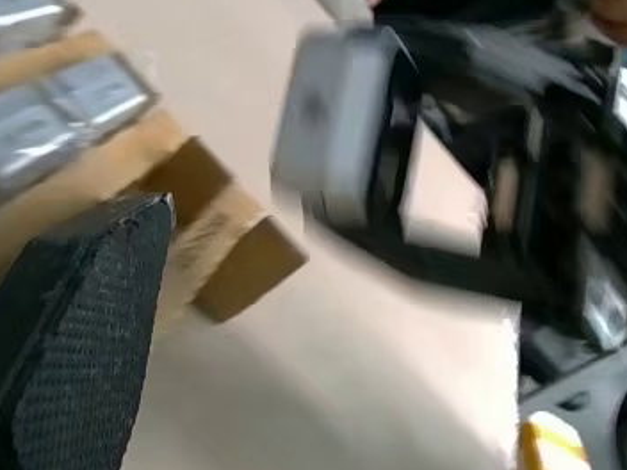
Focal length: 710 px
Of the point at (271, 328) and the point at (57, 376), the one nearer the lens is the point at (57, 376).
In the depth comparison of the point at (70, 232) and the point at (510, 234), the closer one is the point at (70, 232).
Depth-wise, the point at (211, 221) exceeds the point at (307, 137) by 12.9 cm.
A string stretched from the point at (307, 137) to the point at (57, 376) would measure 8.8 cm.
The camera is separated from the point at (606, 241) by 17.7 cm.
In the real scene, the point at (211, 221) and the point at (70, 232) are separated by 19.3 cm, point to point.
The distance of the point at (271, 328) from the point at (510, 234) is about 15.8 cm.
